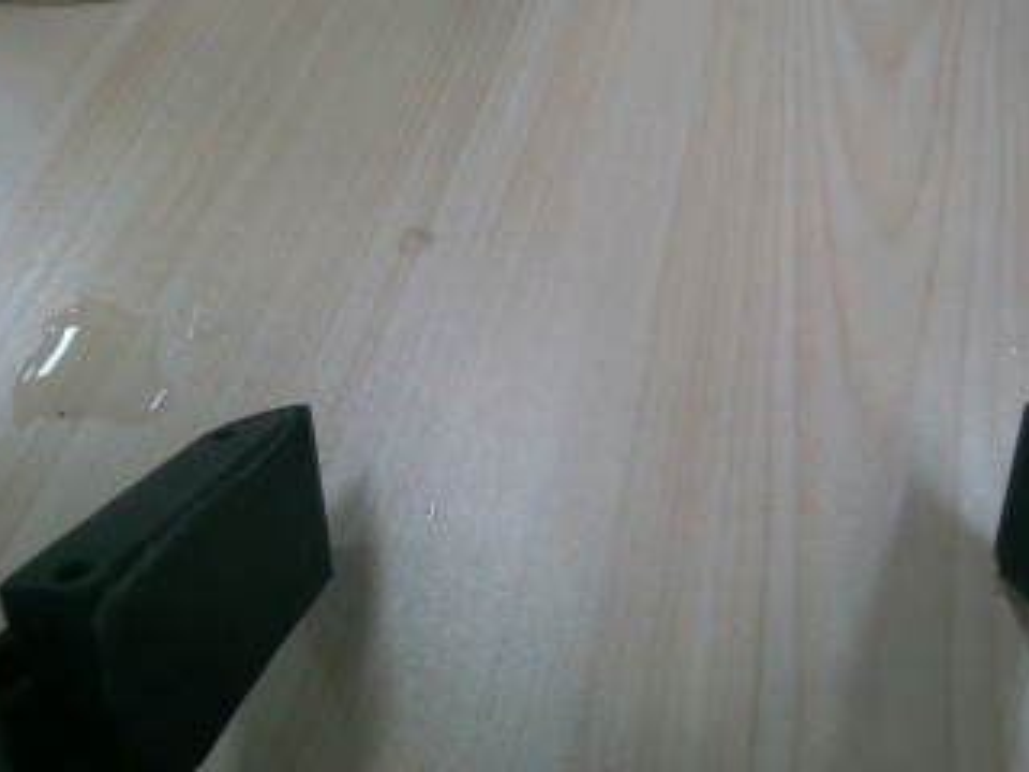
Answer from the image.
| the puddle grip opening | 2.0 cm. |
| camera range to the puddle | 11.0 cm. |
